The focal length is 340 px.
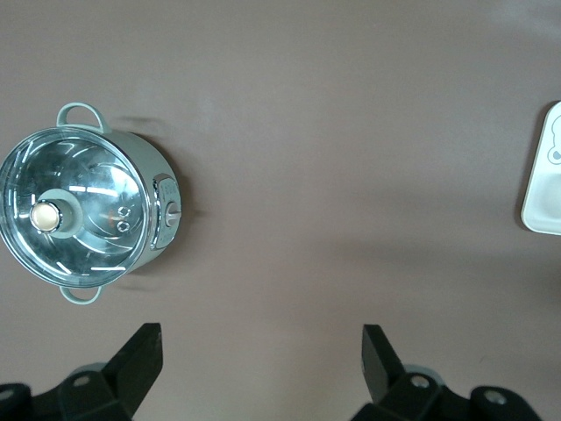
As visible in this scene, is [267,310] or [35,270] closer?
[35,270]

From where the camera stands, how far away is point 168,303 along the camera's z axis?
0.657m

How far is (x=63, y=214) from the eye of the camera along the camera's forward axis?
45.2 centimetres

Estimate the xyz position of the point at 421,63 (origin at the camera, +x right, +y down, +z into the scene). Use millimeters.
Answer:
(228, -250, 559)

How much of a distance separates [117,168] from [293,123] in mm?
295

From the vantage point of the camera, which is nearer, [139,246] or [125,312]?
[139,246]

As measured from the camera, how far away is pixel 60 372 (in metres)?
0.698

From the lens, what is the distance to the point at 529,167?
1.881ft

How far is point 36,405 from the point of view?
0.103 meters

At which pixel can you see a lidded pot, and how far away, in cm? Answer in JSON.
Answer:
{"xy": [82, 217], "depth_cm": 47.7}

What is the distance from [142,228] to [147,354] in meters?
0.413

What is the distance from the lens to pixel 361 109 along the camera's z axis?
1.891 feet

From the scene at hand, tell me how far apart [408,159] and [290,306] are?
34.2 cm

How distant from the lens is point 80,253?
0.530 metres

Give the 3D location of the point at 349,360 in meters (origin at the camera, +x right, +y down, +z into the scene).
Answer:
(0.127, 0.282, 0.650)

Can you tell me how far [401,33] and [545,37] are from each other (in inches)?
8.94

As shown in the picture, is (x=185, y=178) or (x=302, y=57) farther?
(x=185, y=178)

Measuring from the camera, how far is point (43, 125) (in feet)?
2.029
